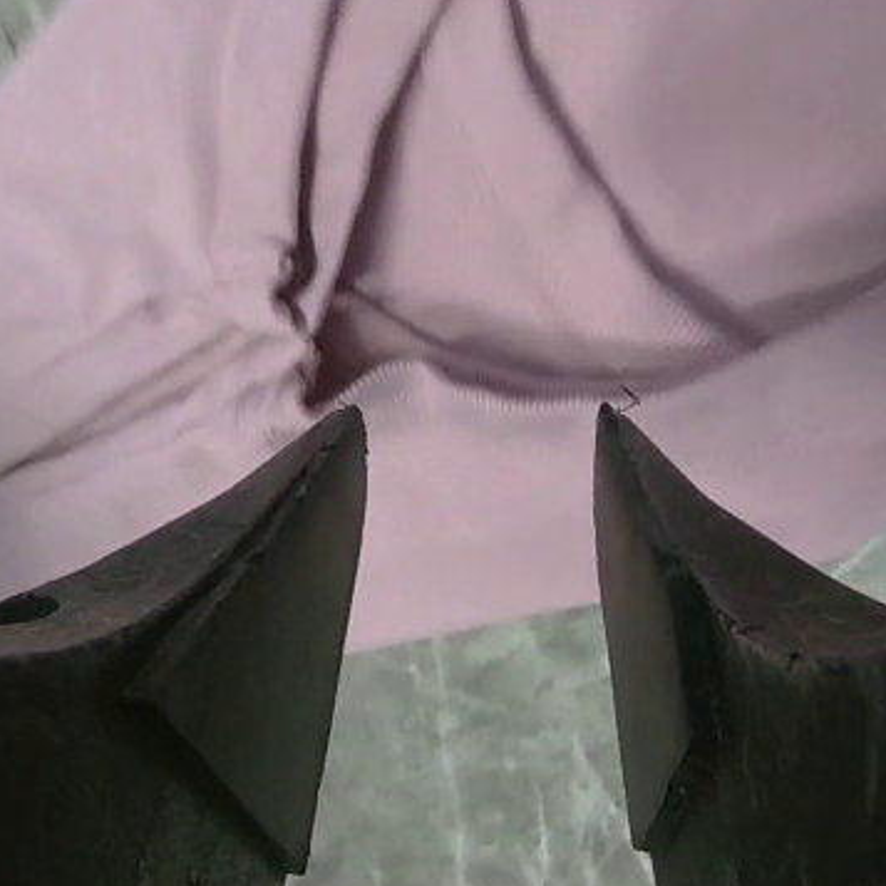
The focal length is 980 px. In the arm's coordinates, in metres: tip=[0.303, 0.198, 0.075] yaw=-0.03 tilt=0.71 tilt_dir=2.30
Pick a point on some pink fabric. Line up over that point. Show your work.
Pink fabric: at (522, 73)
Where the gripper would land: (650, 306)
Error right in the picture ≈ -0.029 m
Error up in the picture ≈ 0.045 m
Picture right, in the arm's axes = (cos(yaw), sin(yaw)) = (cos(-0.03), sin(-0.03)) = (1.000, -0.030)
Picture up, in the arm's axes = (-sin(yaw), cos(yaw)) = (0.030, 1.000)
Move = error right × picture right + error up × picture up = -0.029 × (1.000, -0.030) + 0.045 × (0.030, 1.000) = (-0.028, 0.046) m
Target = tip + move = (0.303, 0.198) + (-0.028, 0.046) = (0.275, 0.244) m
Distance to move = √((-0.028)² + 0.046²) = 0.054 m
Lined up before the move (within 0.02 m)? 0.054 ≥ 0.02, so no
